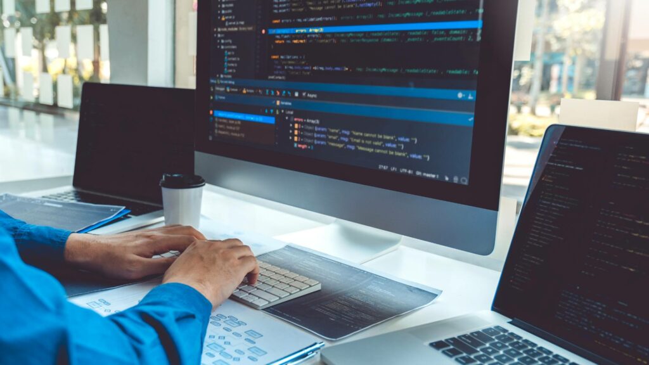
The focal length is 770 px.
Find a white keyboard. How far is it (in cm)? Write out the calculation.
Pixel: (274, 287)
Endpoints: (230, 296), (319, 282)
Size in pixels = sqrt((319 - 230)^2 + (296 - 282)^2) = 90 px
Real size ≈ 13.4 cm
Distance = focal length * real size / size in pixels = 770 * 13.4 / 90 = 114.6 cm
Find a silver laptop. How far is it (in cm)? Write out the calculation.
Pixel: (130, 150)
Endpoints: (92, 232), (161, 87)
Size in pixels = sqrt((161 - 92)^2 + (232 - 87)^2) = 161 px
Real size ≈ 33.9 cm
Distance = focal length * real size / size in pixels = 770 * 33.9 / 161 = 162.1 cm
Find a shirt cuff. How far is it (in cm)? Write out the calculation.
Pixel: (180, 299)
Endpoints: (149, 291), (211, 308)
Size in pixels = sqrt((211 - 149)^2 + (308 - 291)^2) = 64 px
Real size ≈ 8.1 cm
Distance = focal length * real size / size in pixels = 770 * 8.1 / 64 = 97.5 cm
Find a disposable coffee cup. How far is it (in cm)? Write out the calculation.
Pixel: (182, 199)
Endpoints: (179, 173), (184, 225)
Size in pixels = sqrt((184 - 179)^2 + (225 - 173)^2) = 52 px
Real size ≈ 9.2 cm
Distance = focal length * real size / size in pixels = 770 * 9.2 / 52 = 136.2 cm
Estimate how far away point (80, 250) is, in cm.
119.3
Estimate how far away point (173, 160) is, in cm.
159.6
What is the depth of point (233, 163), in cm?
142.9
